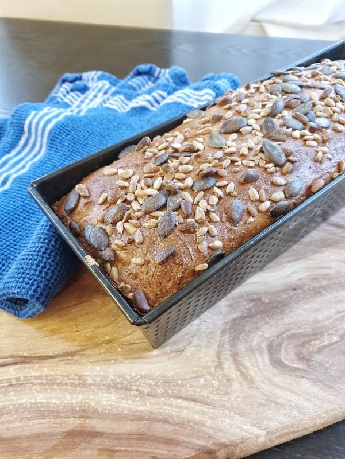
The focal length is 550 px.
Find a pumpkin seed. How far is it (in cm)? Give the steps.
Position in the image: (166, 225)
Endpoints: (160, 240), (171, 210)
Size in pixels = √((171 - 160)² + (240 - 210)²) = 32 px
True size ≈ 1.7 cm
Depth = focal length · true size / size in pixels = 550 · 1.7 / 32 = 29.2 cm
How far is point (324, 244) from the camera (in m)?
0.365
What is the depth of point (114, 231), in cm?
30.5
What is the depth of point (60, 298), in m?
0.340
